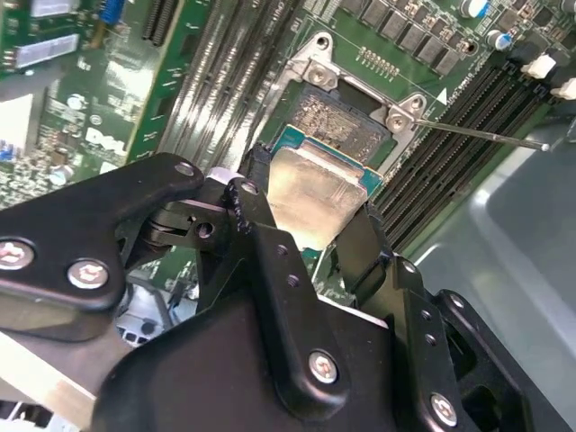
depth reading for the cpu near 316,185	0.14 m
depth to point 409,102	0.18 m
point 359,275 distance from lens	0.13 m
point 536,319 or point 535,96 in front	Point 536,319
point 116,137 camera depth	0.19 m
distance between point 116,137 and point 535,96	0.21 m
